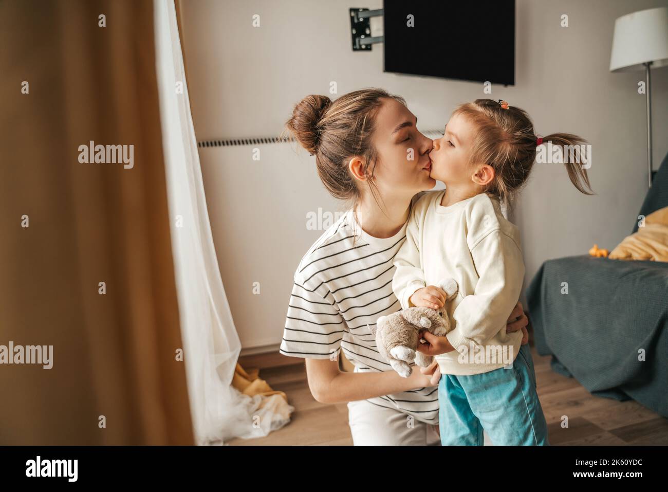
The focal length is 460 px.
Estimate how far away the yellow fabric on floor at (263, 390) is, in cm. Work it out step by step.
Edge pixels: (232, 378), (293, 410)
True size ≈ 23.5 cm
Size in pixels = √((293 − 232)² + (410 − 378)²) = 69 px
Distance = focal length × true size ÷ size in pixels = 460 × 23.5 ÷ 69 = 156.7 cm
